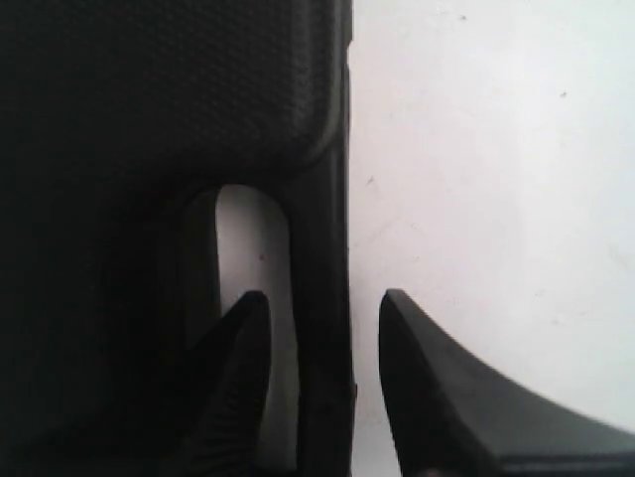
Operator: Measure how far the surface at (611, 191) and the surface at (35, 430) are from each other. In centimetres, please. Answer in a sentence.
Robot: The estimated distance from the surface at (35, 430) to the surface at (611, 191) is 16.0cm.
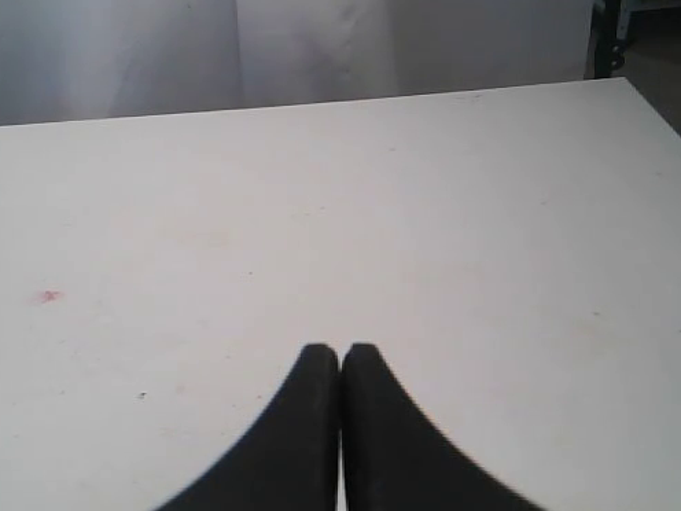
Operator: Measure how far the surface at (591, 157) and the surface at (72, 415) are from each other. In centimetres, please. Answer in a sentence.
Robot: The estimated distance from the surface at (72, 415) to the surface at (591, 157) is 42.1cm.
